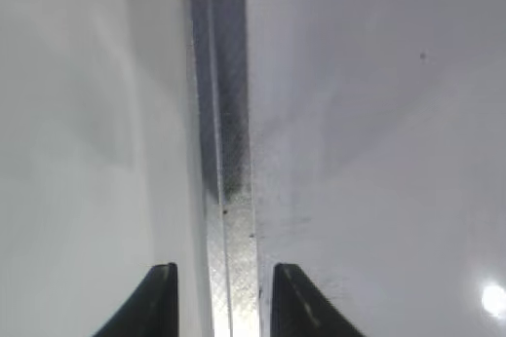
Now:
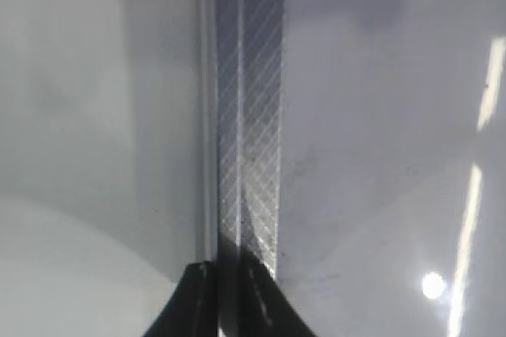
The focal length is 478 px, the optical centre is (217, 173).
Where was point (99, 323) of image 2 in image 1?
[121, 261]
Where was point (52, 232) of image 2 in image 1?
[81, 185]
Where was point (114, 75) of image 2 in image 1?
[122, 62]
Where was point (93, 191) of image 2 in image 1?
[111, 153]
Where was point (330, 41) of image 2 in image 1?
[289, 28]
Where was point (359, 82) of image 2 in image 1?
[315, 59]
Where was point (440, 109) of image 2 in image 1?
[387, 79]
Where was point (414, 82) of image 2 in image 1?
[363, 57]
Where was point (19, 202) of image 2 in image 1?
[56, 161]
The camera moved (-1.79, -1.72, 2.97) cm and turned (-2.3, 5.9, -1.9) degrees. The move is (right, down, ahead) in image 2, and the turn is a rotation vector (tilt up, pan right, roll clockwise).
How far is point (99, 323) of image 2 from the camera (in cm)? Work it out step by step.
In image 1: (121, 261)
Lens distortion: small
With the camera's turn undone = (121, 261) rotated by (2.3, -5.9, 1.9) degrees = (67, 239)
Parallax in y = 239 − 323 = -84 px
Pixels from centre = 239 − 173 = 66 px
Depth = (focal length × move down − pixels from centre × move ahead) / parallax = (478 × (-1.72) − 66 × 2.97) / (-84) = (-822.16 − 196.02) / (-84) = -1018.18 / (-84) = 12.1 cm
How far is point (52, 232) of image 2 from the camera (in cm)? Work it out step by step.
In image 1: (81, 185)
Lens distortion: small
With the camera's turn undone = (81, 185) rotated by (2.3, -5.9, 1.9) degrees = (26, 160)
Parallax in y = 160 − 232 = -72 px
Pixels from centre = 160 − 173 = -13 px
Depth = (focal length × move down − pixels from centre × move ahead) / parallax = (478 × (-1.72) − (-13) × 2.97) / (-72) = (-822.16 − (-38.61)) / (-72) = -783.55 / (-72) = 10.9 cm
